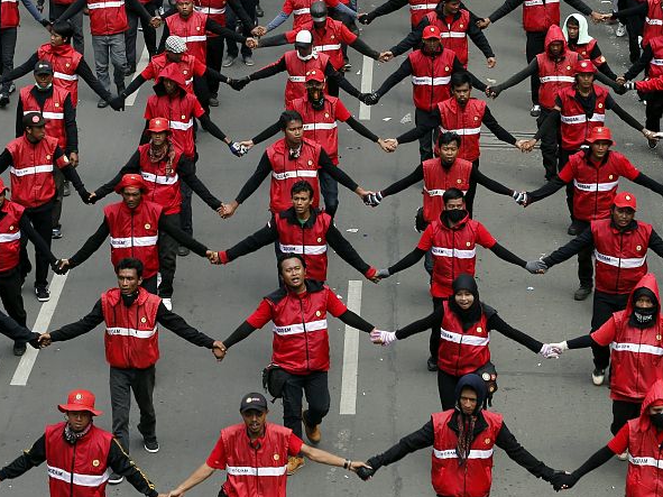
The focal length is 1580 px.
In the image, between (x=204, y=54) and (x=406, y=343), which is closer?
(x=406, y=343)

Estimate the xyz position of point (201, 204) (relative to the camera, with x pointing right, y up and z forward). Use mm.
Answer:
(-1585, 533, 19303)

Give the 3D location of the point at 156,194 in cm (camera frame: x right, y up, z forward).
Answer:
(-181, 56, 1645)

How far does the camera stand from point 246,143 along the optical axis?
58.5 ft

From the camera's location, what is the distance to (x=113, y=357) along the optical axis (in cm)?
1400

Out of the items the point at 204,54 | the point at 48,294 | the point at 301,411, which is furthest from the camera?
the point at 204,54

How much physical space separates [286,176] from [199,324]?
1.83 meters

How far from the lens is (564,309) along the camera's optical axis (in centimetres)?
1706

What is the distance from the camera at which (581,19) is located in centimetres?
1983

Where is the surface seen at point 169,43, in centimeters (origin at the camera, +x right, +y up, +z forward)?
(-189, 241, 1859)

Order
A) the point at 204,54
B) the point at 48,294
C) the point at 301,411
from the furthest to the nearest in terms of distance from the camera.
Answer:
the point at 204,54, the point at 48,294, the point at 301,411

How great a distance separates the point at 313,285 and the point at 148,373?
171 centimetres

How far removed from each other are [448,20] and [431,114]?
2.30 metres

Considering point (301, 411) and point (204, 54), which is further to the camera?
point (204, 54)

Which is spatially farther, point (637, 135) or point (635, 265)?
point (637, 135)

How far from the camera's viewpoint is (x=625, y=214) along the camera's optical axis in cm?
1495

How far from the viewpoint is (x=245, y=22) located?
21.0 meters

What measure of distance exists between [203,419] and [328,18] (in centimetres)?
686

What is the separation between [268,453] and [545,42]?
9.05 metres

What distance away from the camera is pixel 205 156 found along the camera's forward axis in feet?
67.1

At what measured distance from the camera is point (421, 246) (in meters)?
15.1

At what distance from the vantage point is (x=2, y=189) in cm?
1558

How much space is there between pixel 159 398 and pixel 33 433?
1287 mm
